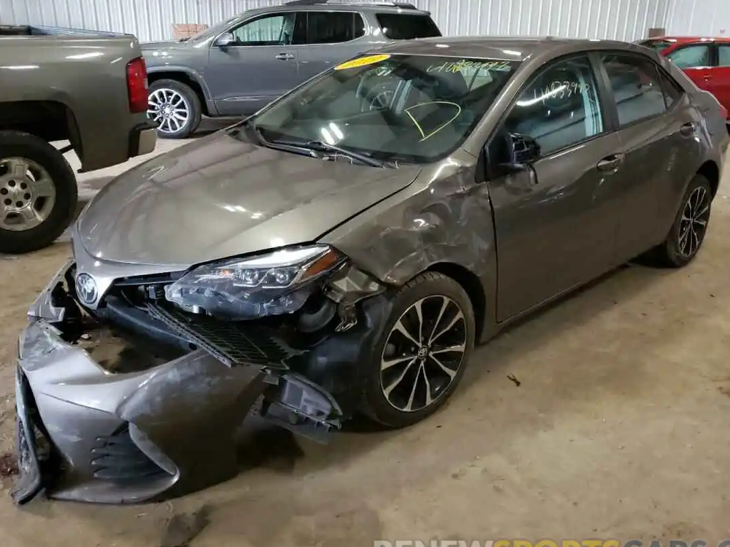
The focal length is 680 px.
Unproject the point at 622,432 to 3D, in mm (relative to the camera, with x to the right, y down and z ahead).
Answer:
(1066, 657, 2788)

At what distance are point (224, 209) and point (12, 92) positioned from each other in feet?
8.72

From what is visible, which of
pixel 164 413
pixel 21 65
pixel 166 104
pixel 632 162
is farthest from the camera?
pixel 166 104

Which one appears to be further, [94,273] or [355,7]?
[355,7]

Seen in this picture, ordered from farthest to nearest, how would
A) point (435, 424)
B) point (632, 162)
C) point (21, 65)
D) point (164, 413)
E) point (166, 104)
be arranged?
point (166, 104) > point (21, 65) > point (632, 162) > point (435, 424) > point (164, 413)

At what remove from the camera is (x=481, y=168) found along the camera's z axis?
2766mm

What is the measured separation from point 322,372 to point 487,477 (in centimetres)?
74

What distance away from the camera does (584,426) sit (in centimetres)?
282

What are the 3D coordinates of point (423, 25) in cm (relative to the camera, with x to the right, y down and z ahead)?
(76, -321, 874)

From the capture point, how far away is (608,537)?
2.24 m

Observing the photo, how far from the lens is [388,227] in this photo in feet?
8.11

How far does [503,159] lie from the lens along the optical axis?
9.21 feet

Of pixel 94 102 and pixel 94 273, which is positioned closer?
pixel 94 273

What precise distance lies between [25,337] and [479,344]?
1840mm

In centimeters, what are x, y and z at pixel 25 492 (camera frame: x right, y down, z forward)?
(-114, 74, 234)

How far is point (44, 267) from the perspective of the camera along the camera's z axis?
4444 millimetres

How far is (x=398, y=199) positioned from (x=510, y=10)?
12.7 meters

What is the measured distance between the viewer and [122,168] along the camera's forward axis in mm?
7239

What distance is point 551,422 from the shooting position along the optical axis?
285 cm

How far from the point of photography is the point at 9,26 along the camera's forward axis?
587cm

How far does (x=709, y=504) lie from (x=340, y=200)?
1.72m

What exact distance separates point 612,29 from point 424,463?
1475cm

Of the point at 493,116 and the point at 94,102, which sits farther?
the point at 94,102
